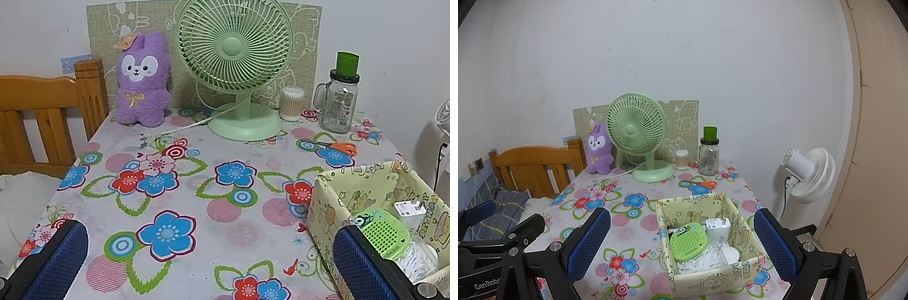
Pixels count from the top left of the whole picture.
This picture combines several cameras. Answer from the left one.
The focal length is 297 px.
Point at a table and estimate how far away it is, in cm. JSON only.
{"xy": [186, 288], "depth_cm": 31.9}
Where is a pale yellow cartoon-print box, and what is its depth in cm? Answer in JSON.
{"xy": [326, 201], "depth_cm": 32.5}
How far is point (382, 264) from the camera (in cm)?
7.6
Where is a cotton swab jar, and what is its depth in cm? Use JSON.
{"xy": [291, 104], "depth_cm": 69.3}
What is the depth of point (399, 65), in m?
0.715
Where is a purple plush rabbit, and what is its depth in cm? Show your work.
Pixel: (142, 81)
Endpoints: (116, 78), (169, 79)
Size in the image = √((169 − 116)² + (79 − 78)²) = 53 px
Real size ≈ 12.6 cm
Distance from the camera = focal length × real size / size in the image = 297 × 12.6 / 53 = 70.6 cm
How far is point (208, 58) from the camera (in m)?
0.520
